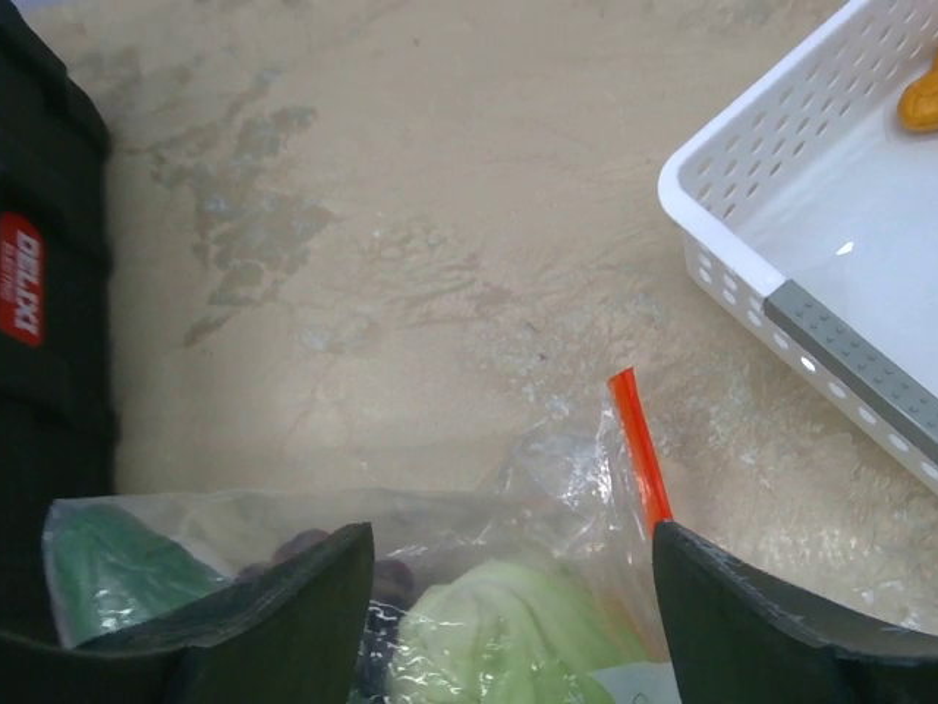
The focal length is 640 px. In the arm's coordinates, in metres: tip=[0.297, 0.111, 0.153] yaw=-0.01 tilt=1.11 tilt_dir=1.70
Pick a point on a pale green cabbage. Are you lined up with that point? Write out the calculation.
Pale green cabbage: at (507, 637)
Spot straight below the gripper: (603, 554)
Error right in the picture ≈ -0.019 m
Error up in the picture ≈ -0.029 m
Picture right, in the arm's axes = (cos(yaw), sin(yaw)) = (cos(-0.01), sin(-0.01)) = (1.000, -0.010)
Picture up, in the arm's axes = (-sin(yaw), cos(yaw)) = (0.010, 1.000)
Move = error right * picture right + error up * picture up = -0.019 * (1.000, -0.010) + (-0.029) * (0.010, 1.000) = (-0.019, -0.029) m
Goal = tip + move = (0.297, 0.111) + (-0.019, -0.029) = (0.278, 0.082) m
Distance to move = sqrt((-0.019)^2 + (-0.029)^2) = 0.035 m
Lined up (within 0.02 m)? 0.035 >= 0.02, so no
